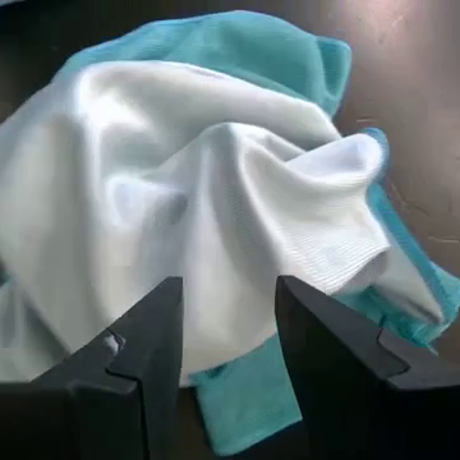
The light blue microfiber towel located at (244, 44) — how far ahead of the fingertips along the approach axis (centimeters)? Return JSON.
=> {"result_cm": 17.7}
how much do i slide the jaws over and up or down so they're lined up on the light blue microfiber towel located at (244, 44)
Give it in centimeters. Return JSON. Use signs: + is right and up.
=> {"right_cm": 1.5, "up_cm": 7.1}
